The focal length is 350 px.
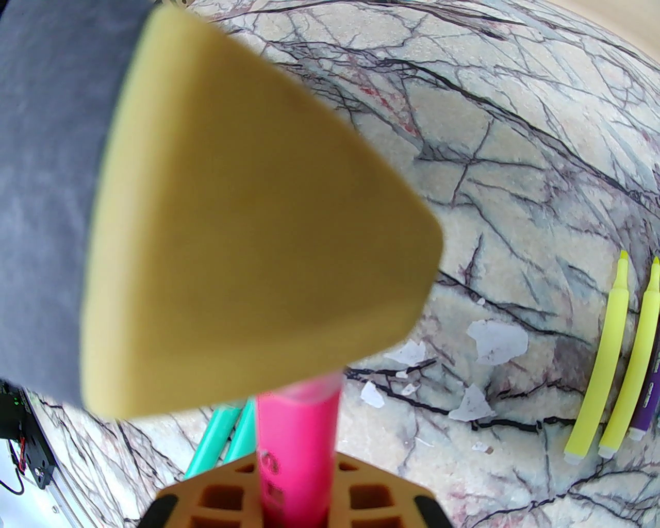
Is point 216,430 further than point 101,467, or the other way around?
point 101,467

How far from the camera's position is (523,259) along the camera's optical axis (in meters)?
0.162

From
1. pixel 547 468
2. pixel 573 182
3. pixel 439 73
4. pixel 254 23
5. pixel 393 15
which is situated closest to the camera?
pixel 547 468

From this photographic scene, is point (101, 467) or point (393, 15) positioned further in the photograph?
point (393, 15)

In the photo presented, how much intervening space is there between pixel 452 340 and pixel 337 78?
0.217 metres

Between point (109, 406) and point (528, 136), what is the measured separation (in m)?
0.251

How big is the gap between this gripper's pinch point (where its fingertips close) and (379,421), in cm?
9.5

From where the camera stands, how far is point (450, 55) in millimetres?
219

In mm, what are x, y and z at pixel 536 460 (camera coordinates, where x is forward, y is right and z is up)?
(126, 128, -104)

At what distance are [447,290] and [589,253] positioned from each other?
9.7 cm

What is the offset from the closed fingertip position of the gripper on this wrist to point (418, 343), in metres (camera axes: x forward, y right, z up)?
(0.084, 0.062, 0.009)

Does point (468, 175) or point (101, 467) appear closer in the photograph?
point (468, 175)

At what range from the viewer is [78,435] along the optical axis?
0.251 metres

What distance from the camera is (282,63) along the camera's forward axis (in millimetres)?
285

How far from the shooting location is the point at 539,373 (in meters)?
0.141

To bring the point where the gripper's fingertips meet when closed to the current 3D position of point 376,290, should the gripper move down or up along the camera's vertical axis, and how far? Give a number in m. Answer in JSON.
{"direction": "up", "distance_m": 0.046}

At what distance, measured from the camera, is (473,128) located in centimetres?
19.6

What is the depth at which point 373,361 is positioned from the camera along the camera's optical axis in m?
0.180

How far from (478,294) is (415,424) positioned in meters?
0.077

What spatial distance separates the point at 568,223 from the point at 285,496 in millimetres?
204

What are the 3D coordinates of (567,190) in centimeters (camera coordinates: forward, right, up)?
(15.9, 16.8, 4.8)

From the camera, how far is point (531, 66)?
0.188 metres

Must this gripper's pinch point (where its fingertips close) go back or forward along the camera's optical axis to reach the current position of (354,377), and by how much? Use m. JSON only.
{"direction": "forward", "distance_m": 0.092}

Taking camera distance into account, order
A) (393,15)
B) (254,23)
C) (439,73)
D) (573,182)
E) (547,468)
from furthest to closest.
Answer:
(254,23), (393,15), (439,73), (573,182), (547,468)

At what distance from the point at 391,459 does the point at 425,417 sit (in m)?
0.029

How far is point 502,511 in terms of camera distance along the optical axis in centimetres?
12.2

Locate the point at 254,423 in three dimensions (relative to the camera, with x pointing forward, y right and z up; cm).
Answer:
(18.3, -2.5, -8.9)
